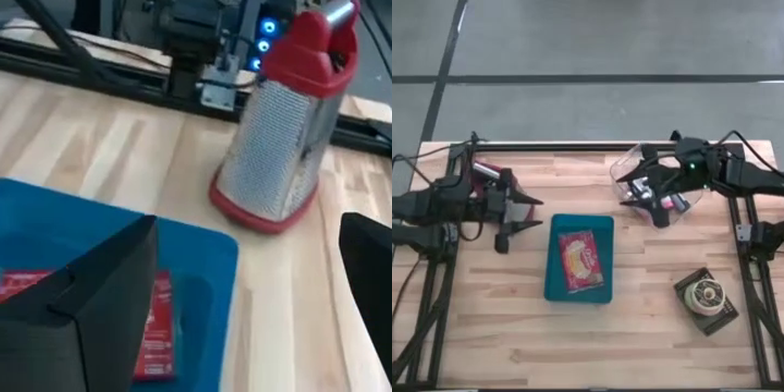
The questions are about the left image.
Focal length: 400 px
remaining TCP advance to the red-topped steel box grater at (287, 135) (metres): 0.296
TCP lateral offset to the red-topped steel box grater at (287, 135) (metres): 0.055 to the right
